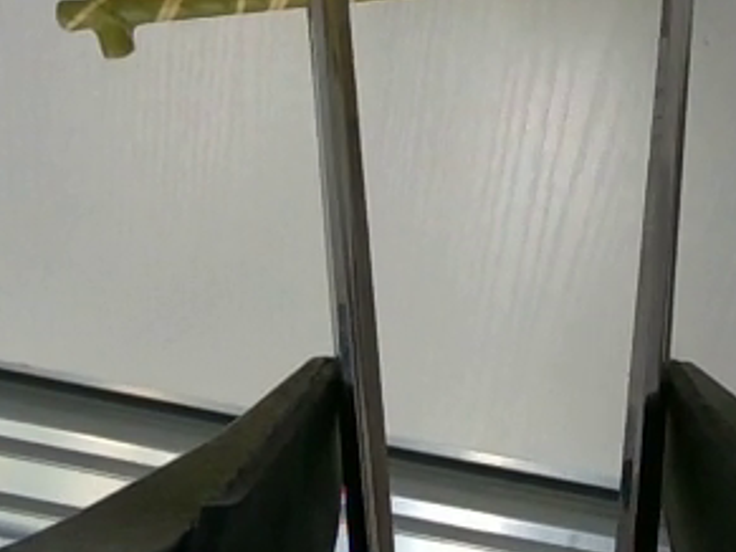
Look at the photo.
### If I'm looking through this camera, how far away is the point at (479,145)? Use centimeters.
32.0

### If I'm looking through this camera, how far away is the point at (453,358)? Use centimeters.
36.1

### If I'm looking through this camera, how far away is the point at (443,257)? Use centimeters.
34.2

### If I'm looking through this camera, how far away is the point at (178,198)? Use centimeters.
35.2

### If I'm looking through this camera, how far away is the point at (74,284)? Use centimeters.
37.7

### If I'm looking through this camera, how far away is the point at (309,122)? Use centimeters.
32.8

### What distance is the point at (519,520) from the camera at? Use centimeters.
39.1

